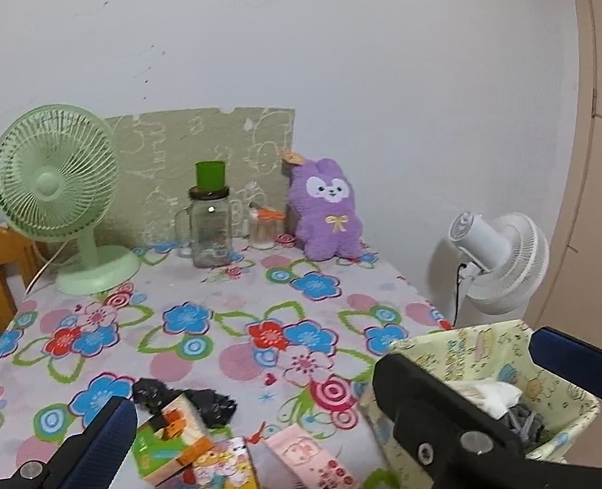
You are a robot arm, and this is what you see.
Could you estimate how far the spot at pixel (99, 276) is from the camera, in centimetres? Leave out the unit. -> 50.2
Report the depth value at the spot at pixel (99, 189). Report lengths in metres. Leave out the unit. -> 0.417
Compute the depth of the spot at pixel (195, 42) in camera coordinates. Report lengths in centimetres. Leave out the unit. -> 55.1
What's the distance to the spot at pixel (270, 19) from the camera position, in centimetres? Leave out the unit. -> 57.4
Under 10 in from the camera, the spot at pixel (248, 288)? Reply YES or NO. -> NO.
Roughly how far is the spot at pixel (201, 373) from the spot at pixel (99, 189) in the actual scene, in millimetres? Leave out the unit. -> 298
